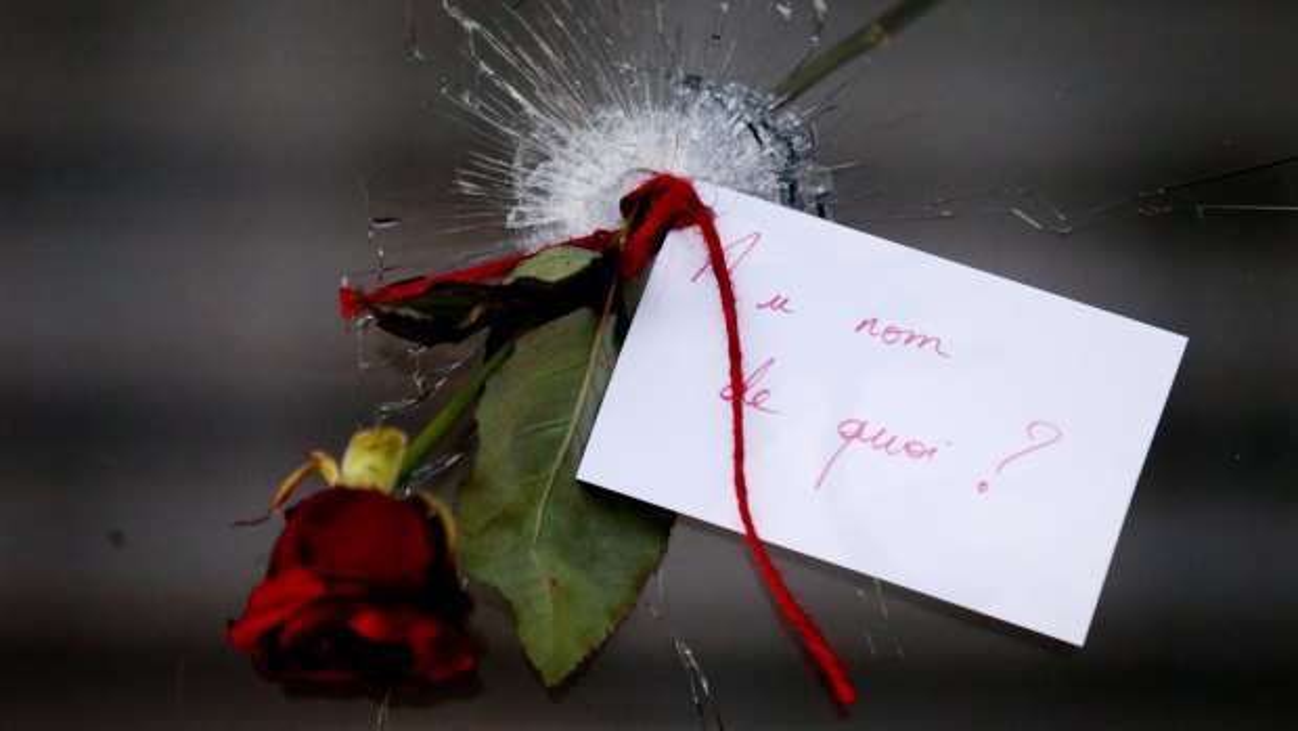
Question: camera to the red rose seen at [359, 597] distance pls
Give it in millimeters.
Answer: 308

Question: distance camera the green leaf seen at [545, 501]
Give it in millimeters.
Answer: 341

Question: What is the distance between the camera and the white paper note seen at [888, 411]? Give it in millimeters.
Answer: 354

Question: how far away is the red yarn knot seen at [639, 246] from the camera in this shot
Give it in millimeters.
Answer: 350

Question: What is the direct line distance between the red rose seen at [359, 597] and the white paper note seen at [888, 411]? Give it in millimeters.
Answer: 115

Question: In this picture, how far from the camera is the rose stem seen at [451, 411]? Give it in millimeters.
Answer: 342

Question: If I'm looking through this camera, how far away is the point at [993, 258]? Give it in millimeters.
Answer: 370

